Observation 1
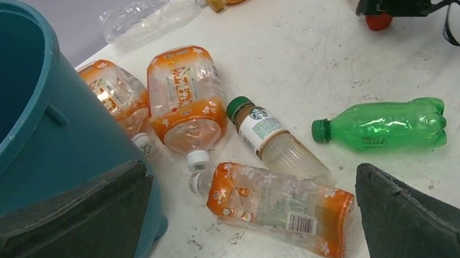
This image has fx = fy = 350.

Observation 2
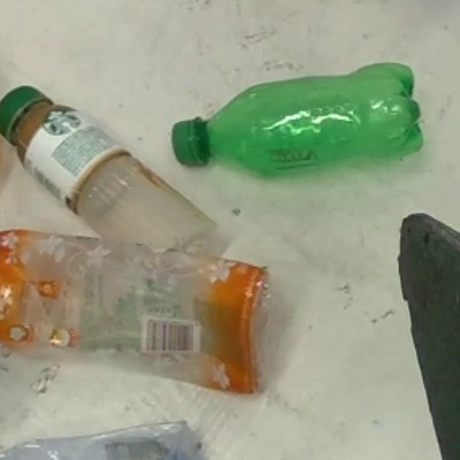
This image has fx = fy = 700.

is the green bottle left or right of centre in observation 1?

Right

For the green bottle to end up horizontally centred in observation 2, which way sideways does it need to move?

Left

